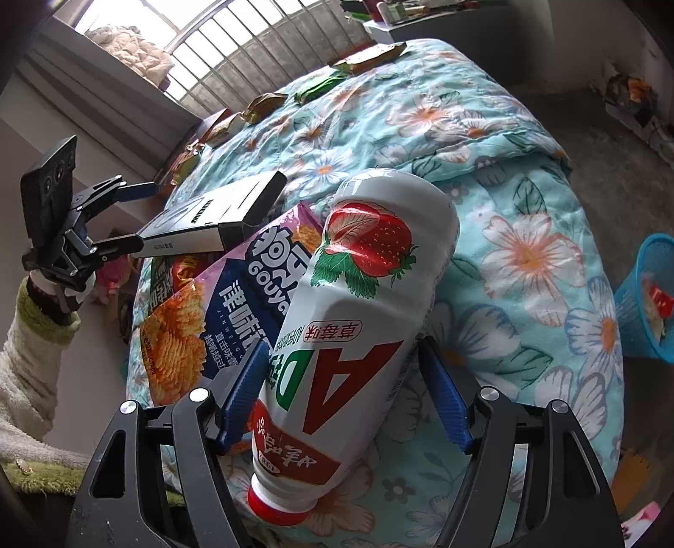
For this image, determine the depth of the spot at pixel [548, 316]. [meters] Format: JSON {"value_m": 0.101}
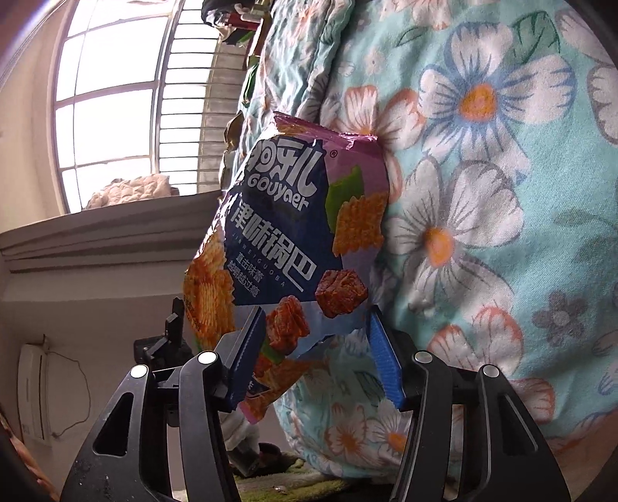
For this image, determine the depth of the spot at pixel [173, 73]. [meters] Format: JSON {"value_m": 1.340}
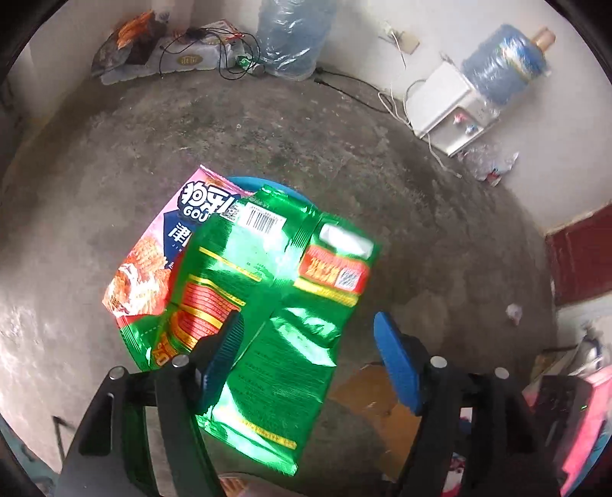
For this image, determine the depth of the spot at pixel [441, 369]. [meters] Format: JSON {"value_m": 0.070}
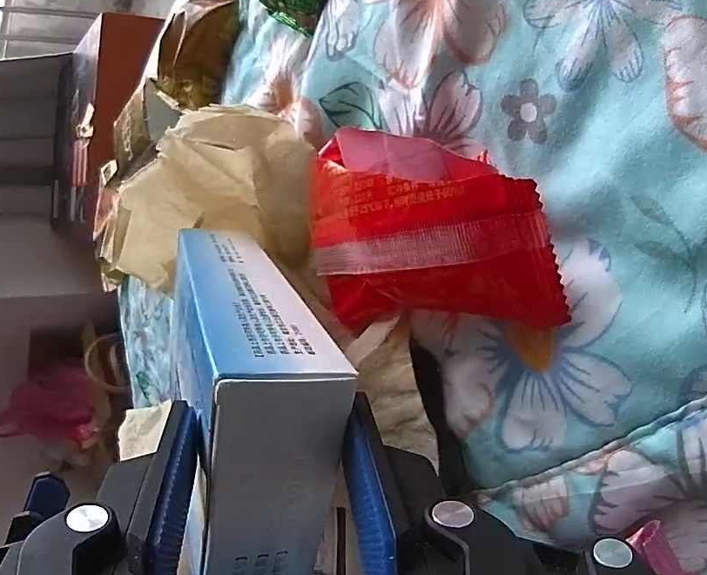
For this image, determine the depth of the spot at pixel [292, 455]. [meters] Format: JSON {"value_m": 0.108}
